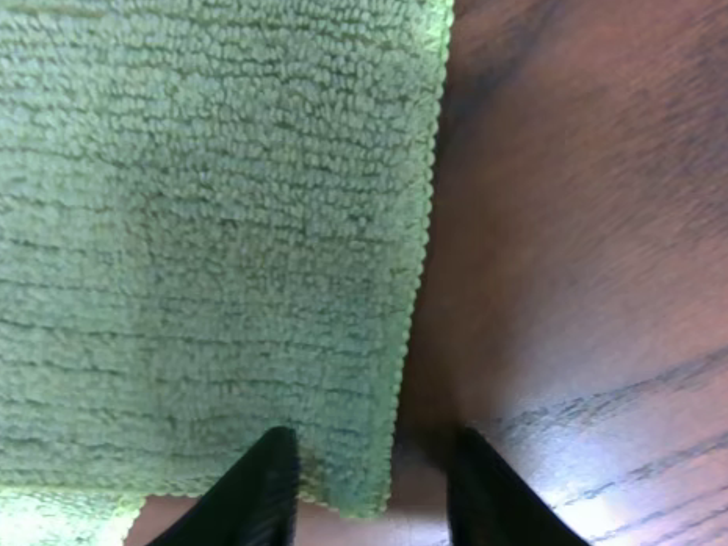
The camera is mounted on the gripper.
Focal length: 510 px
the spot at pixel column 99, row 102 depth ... 8.5 cm.
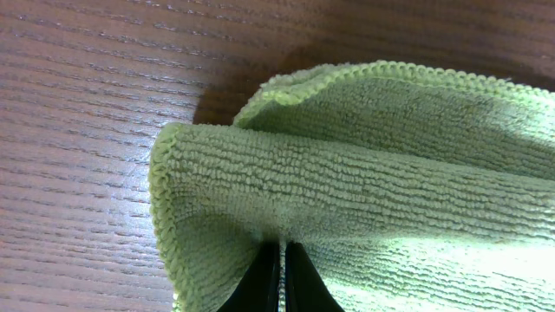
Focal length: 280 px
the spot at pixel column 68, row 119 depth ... 8.0 cm.
